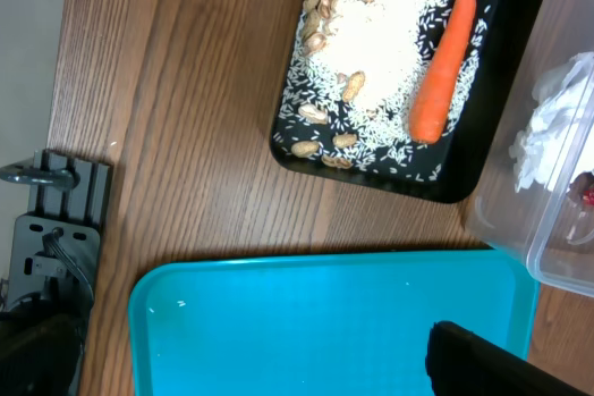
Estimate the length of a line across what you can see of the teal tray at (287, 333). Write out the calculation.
Real size: about 41.6 cm
Edges: (131, 338), (531, 326)
Size in pixels = sqrt((531 - 131)^2 + (338 - 326)^2) = 400 px
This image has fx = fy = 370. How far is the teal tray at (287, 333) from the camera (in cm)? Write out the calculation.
Depth = focal length * real size / size in pixels = 370 * 41.6 / 400 = 38.5 cm
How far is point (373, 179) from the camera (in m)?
0.34
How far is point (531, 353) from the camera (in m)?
0.41
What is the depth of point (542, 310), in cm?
40.3
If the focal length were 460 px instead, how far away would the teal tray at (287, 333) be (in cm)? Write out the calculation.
Depth = focal length * real size / size in pixels = 460 * 41.6 / 400 = 47.8 cm
